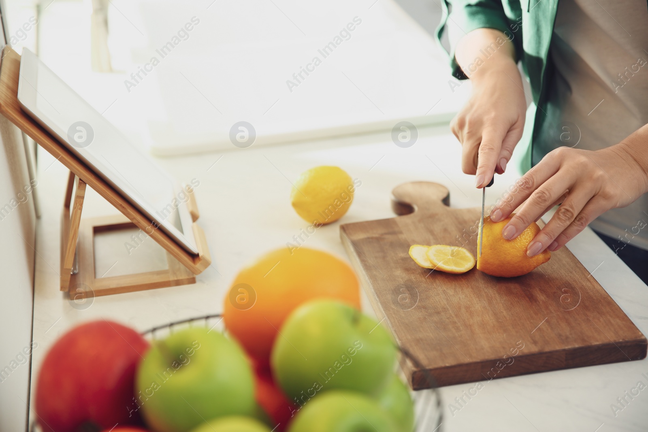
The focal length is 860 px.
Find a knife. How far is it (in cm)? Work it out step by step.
Location: (482, 212)
Endpoints: (479, 255), (493, 173)
Apparent size = sqrt((493 - 479)^2 + (255 - 173)^2) = 83 px
True size ≈ 8.1 cm
Depth = focal length * true size / apparent size = 860 * 8.1 / 83 = 83.9 cm
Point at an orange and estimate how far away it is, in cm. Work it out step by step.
Location: (282, 294)
Endpoints: (225, 326), (343, 262)
Apparent size = sqrt((343 - 225)^2 + (326 - 262)^2) = 134 px
True size ≈ 8.1 cm
Depth = focal length * true size / apparent size = 860 * 8.1 / 134 = 52.0 cm
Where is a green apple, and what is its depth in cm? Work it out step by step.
Location: (332, 351)
Endpoints: (272, 352), (395, 351)
Apparent size = sqrt((395 - 272)^2 + (352 - 351)^2) = 123 px
True size ≈ 6.8 cm
Depth = focal length * true size / apparent size = 860 * 6.8 / 123 = 47.5 cm
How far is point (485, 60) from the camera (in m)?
1.000
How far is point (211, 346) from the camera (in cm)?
47.0
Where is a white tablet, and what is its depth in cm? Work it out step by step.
Location: (103, 149)
Endpoints: (20, 67), (197, 250)
Apparent size = sqrt((197 - 20)^2 + (250 - 67)^2) = 255 px
True size ≈ 25.0 cm
Depth = focal length * true size / apparent size = 860 * 25.0 / 255 = 84.3 cm
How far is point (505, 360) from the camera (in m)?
0.746
